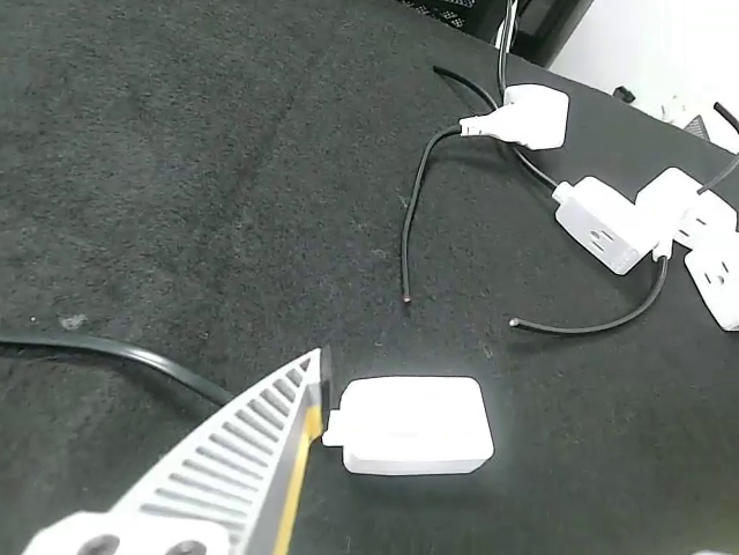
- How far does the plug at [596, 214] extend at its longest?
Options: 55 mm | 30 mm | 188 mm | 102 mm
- 55 mm
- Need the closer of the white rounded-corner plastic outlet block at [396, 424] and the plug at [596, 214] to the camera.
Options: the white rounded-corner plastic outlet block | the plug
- the white rounded-corner plastic outlet block
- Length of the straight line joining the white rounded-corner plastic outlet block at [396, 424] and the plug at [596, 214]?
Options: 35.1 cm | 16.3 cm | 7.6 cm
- 16.3 cm
